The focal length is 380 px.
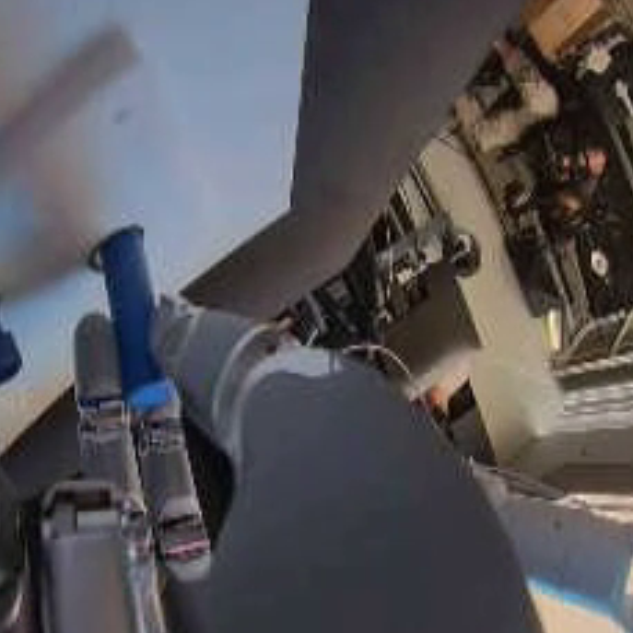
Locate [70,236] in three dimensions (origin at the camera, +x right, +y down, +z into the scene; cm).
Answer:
(-7.4, -2.5, 10.1)

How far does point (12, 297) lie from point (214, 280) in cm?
16.6

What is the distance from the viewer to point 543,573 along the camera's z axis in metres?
0.369

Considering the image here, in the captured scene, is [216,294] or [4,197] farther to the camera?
[216,294]

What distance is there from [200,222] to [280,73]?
0.232 feet

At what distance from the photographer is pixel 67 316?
13.7 centimetres

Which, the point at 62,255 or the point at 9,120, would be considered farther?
the point at 62,255

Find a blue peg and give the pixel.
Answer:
(131, 308)

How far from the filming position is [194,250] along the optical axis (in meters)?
0.190

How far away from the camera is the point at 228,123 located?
125 mm

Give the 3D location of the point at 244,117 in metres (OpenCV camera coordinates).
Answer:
(-0.023, -0.058, 0.129)

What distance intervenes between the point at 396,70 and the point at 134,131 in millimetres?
129

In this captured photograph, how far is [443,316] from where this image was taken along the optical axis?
1670 mm

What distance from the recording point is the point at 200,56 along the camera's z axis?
9.2 centimetres

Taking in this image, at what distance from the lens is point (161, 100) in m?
0.094

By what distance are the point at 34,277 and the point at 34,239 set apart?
0.055 ft

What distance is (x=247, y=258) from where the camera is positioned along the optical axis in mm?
269

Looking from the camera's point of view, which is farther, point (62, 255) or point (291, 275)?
point (291, 275)
